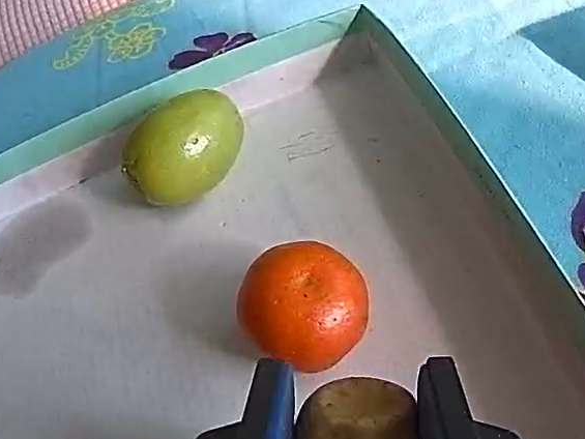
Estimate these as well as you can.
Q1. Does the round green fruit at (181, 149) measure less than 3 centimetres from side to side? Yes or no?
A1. no

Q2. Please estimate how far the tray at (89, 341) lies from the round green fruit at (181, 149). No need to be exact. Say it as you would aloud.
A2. eight centimetres

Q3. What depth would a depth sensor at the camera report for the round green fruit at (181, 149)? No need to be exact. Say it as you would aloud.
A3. twenty-three centimetres

